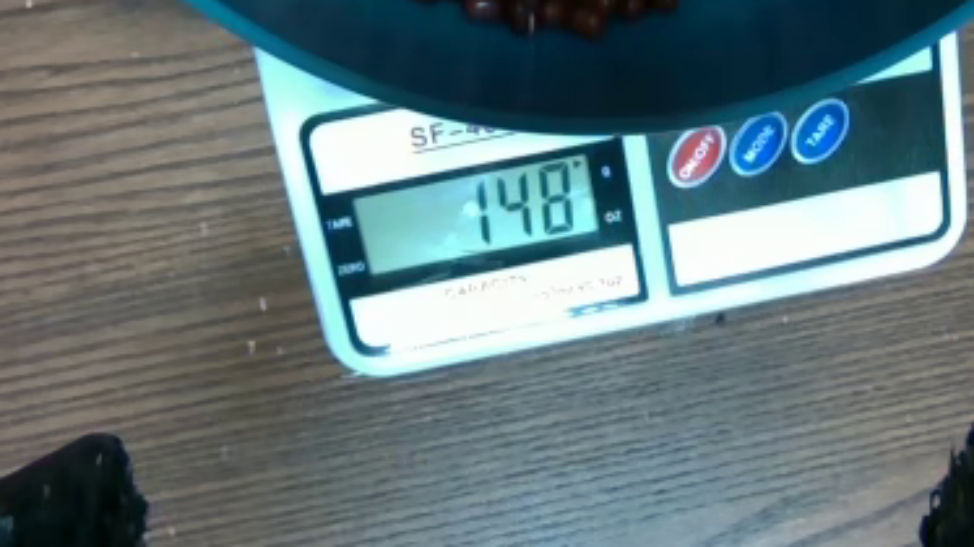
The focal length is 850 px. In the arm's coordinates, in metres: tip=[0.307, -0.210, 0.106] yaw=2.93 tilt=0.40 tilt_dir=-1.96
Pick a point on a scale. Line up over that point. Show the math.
Scale: at (496, 240)
Spot straight below the gripper: (517, 305)
Offset right in the picture ~ -0.005 m
Offset up in the picture ~ 0.015 m
Picture right, in the arm's axes = (cos(yaw), sin(yaw)) = (cos(2.93), sin(2.93)) = (-0.978, 0.210)
Picture up, in the arm's axes = (-sin(yaw), cos(yaw)) = (-0.210, -0.978)
Move = offset right * picture right + offset up * picture up = -0.005 * (-0.978, 0.210) + 0.015 * (-0.210, -0.978) = (0.002, -0.016) m
Target = tip + move = (0.307, -0.210) + (0.002, -0.016) = (0.309, -0.226) m
Distance to move = sqrt(0.002**2 + (-0.016)**2) = 0.016 m
Lined up already (within 0.02 m)? 0.016 < 0.02, so yes
